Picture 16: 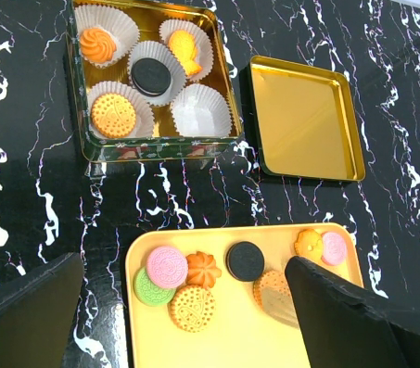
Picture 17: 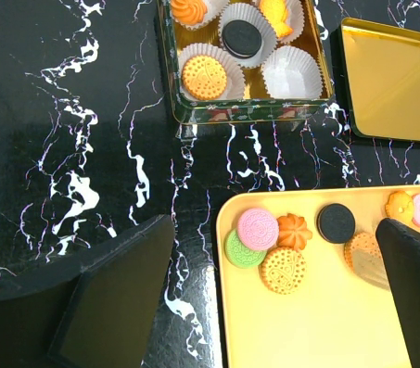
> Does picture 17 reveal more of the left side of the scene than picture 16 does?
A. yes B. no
A.
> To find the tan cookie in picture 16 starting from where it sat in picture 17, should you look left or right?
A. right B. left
B.
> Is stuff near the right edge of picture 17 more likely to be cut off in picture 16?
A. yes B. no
B.
